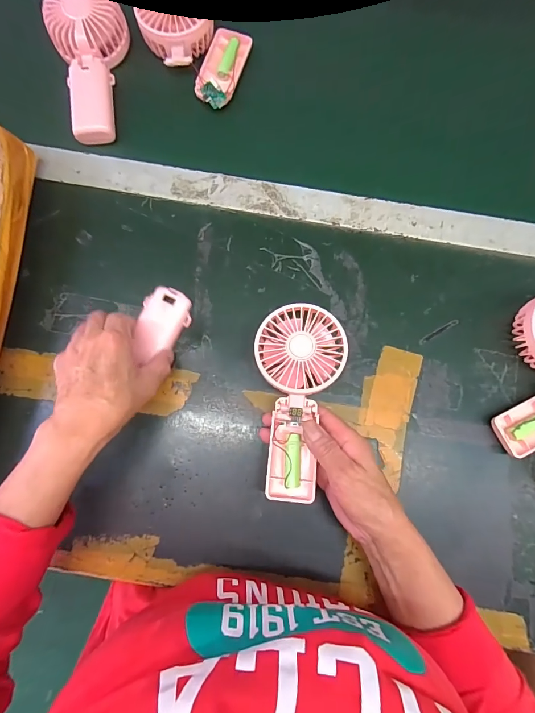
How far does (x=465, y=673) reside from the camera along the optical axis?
265 mm

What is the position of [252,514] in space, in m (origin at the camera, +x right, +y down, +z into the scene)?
(-0.014, 0.157, 0.352)

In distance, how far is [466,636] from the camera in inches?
10.98

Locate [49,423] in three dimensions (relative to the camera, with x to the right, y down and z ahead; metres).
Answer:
(-0.165, 0.051, 0.269)

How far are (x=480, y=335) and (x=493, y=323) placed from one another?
0.068ft

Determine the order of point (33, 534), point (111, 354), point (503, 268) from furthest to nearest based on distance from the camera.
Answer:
point (503, 268)
point (111, 354)
point (33, 534)

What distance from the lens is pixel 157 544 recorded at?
347 mm

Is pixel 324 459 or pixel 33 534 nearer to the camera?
pixel 33 534

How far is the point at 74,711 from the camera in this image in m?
0.189

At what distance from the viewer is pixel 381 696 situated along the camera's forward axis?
0.186 metres

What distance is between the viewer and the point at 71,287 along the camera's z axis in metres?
0.382

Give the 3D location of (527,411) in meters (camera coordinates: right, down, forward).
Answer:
(0.271, 0.057, 0.370)

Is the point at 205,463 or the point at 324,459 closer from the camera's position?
the point at 324,459

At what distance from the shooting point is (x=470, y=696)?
0.852 ft

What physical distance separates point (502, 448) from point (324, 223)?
30.5cm

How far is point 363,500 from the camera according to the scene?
289mm

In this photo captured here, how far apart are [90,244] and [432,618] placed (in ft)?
1.571

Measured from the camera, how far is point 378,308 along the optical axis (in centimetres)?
39.4

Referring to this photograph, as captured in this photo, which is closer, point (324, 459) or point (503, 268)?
point (324, 459)

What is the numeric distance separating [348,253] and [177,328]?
0.678ft

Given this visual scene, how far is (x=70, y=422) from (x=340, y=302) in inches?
11.16

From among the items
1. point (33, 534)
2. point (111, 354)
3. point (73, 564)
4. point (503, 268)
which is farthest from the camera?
point (503, 268)

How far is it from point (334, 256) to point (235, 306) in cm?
12.5
